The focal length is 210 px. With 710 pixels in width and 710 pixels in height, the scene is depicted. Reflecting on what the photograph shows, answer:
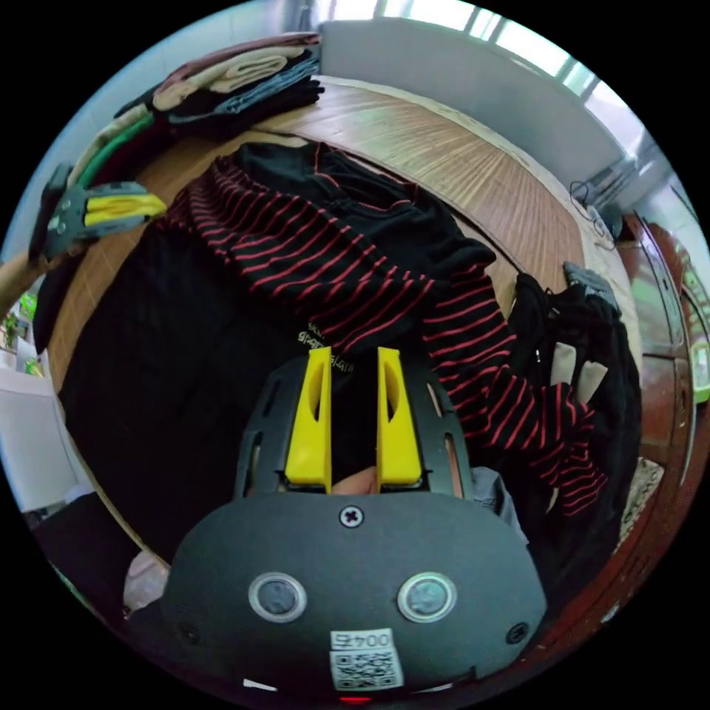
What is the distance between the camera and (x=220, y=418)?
0.145m

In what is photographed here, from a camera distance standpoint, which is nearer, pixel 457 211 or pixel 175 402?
pixel 175 402

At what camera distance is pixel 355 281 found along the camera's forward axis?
158 mm

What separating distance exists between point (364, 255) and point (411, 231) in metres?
0.068

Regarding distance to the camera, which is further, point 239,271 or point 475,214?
point 475,214

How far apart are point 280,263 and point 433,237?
15.7 cm

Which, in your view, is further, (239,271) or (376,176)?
(376,176)

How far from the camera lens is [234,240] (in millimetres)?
161

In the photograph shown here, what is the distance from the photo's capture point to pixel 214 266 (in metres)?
0.159

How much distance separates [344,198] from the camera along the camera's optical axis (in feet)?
0.601

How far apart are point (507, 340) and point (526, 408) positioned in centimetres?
6.7

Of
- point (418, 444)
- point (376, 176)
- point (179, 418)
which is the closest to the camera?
point (418, 444)

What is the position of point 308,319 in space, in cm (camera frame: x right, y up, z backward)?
(-4.0, 3.4, -16.5)

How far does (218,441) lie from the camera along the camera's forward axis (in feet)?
0.464

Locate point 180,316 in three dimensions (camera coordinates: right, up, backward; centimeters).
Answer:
(-16.7, 4.2, -15.0)

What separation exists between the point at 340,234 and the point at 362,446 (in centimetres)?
17.9

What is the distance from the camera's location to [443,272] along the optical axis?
0.566 feet

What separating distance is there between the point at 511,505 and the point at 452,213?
336 millimetres

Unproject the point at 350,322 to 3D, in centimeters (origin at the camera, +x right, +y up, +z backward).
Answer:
(-0.6, 3.1, -16.4)

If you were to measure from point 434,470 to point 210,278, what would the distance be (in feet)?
0.733

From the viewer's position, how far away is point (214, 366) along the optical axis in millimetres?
150

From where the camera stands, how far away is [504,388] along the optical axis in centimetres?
14.8

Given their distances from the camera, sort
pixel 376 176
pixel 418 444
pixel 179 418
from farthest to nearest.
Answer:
pixel 376 176
pixel 179 418
pixel 418 444
